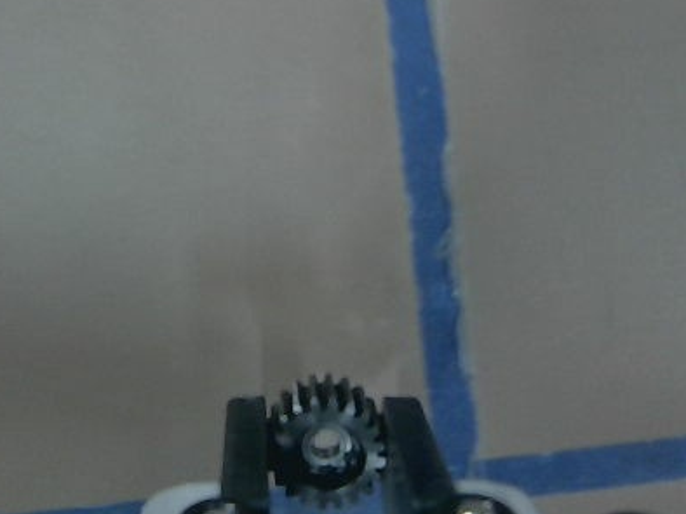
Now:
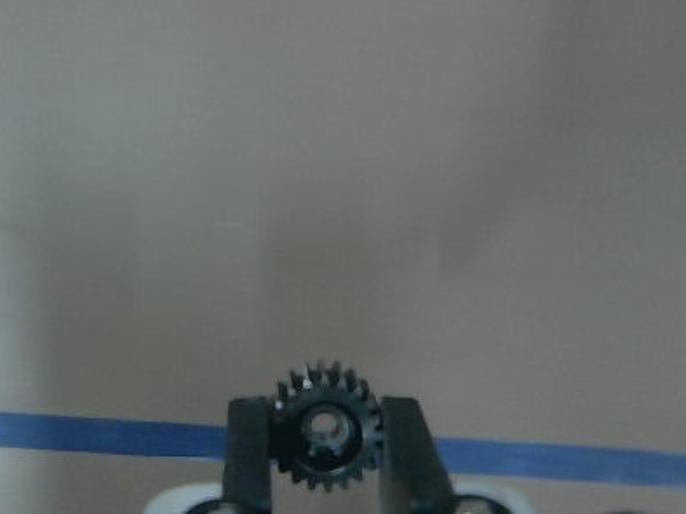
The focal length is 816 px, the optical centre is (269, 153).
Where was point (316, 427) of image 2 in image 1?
moved
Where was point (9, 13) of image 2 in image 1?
out of view
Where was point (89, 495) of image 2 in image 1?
out of view
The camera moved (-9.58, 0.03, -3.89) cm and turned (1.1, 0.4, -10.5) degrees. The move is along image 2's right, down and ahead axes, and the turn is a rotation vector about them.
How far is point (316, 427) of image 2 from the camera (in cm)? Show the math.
Same point in image 1: it moved, so can't triangulate
Estimated depth ≈ 15.3 cm
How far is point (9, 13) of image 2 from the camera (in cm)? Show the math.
Same point in image 1: out of view, so can't triangulate
Estimated depth ≈ 20.2 cm
